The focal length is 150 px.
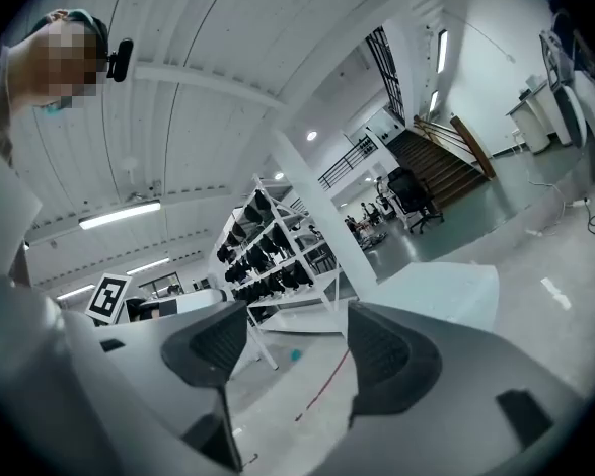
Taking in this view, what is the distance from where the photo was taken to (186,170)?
6.247ft

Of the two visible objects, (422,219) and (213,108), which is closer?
(213,108)

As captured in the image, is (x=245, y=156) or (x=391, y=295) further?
(x=245, y=156)

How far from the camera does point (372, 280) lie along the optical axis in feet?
5.42

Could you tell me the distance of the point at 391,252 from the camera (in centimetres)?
236.9

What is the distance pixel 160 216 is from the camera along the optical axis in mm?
2404

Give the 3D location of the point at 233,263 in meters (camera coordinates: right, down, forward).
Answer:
(-1.067, 0.443, 2.459)

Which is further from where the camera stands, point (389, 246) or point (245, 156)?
point (389, 246)

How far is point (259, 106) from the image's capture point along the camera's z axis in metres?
1.60

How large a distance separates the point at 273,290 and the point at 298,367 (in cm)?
89.5

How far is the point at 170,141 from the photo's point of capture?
1.34 meters

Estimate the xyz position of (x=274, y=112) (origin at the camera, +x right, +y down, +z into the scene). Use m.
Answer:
(-0.305, -1.668, 1.673)

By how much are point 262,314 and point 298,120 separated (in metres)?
7.06

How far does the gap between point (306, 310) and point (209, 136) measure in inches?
114.99

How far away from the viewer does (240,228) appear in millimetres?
1988

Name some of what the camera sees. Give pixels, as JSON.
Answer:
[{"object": "tablecloth", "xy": [440, 291]}]

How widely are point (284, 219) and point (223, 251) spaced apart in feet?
5.25

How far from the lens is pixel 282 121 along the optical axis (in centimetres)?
173.7
